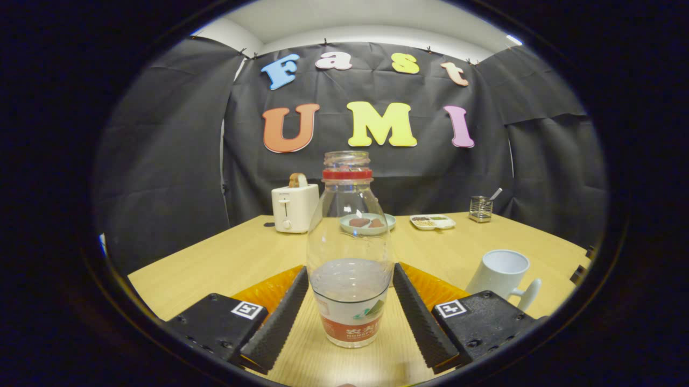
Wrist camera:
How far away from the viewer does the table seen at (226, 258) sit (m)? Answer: 0.347 metres.
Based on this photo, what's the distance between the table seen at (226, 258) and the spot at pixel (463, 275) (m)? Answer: 0.540 metres.
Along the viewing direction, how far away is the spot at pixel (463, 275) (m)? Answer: 0.257 metres.
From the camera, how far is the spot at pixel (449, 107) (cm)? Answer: 77.7 centimetres.
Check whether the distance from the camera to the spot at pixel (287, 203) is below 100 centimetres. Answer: Yep.
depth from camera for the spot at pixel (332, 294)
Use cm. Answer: 11.3 centimetres.
